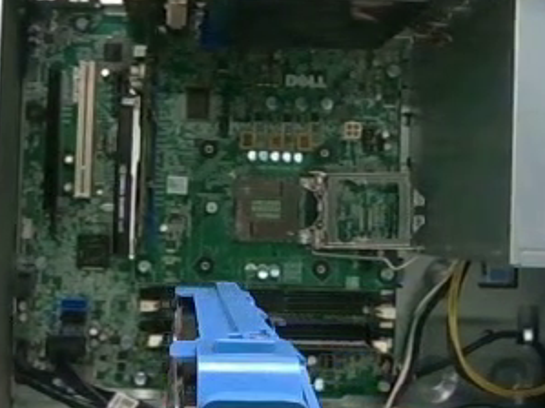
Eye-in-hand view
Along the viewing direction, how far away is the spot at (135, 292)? 45.5 centimetres.
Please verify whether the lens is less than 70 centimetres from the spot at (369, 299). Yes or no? Yes.
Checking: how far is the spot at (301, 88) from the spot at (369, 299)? 14.2 centimetres.
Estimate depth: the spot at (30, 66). 45.0 centimetres.
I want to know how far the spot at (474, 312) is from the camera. 49.4 centimetres.
